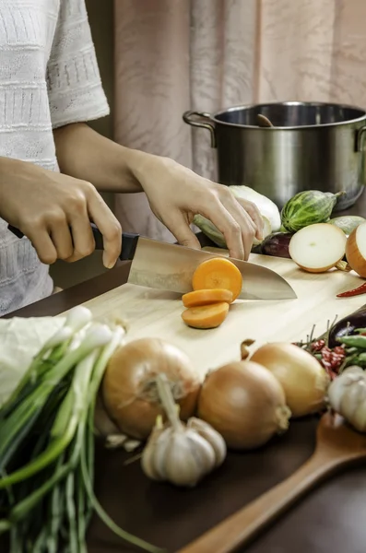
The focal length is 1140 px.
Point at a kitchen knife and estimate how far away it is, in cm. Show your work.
Pixel: (183, 267)
Opposite edges: (11, 229), (293, 292)
Span in pixels = sqrt((293 - 11)**2 + (292 - 229)**2) = 289 px
Real span ~ 31.7 cm
Distance from the camera = focal length * real span / span in pixels = 1140 * 31.7 / 289 = 125.0 cm
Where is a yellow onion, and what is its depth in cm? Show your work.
Pixel: (142, 384)
Opposite edges: (109, 416), (184, 354)
Span in pixels = sqrt((184 - 109)**2 + (416 - 354)**2) = 97 px
Real span ~ 7.8 cm
Distance from the camera = focal length * real span / span in pixels = 1140 * 7.8 / 97 = 91.7 cm
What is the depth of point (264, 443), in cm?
92.1
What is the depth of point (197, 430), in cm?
87.5
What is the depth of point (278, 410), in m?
0.913
